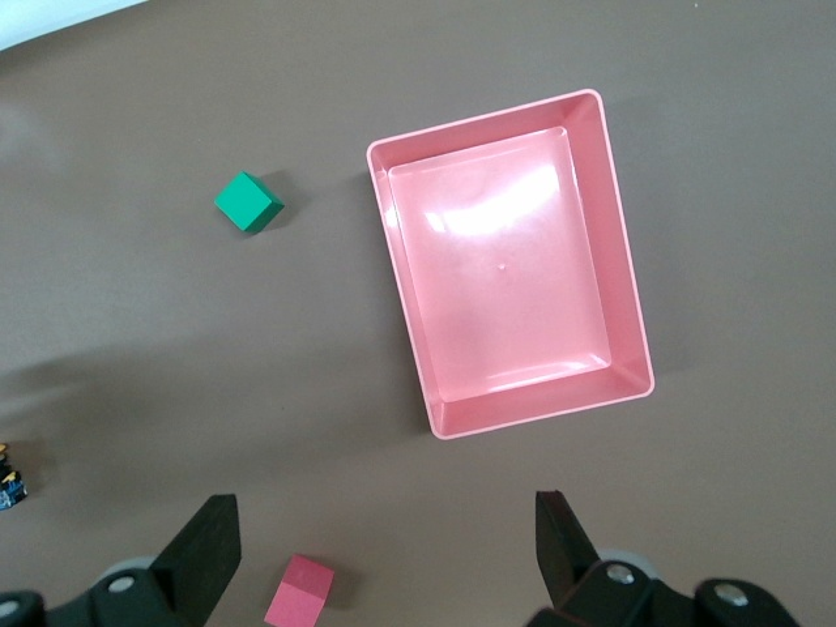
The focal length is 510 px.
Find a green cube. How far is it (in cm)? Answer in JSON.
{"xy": [248, 203], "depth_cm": 57.4}
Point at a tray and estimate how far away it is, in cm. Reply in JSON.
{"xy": [500, 203], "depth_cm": 61.2}
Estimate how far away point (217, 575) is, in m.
0.133
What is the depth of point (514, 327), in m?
0.630
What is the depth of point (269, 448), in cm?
66.4
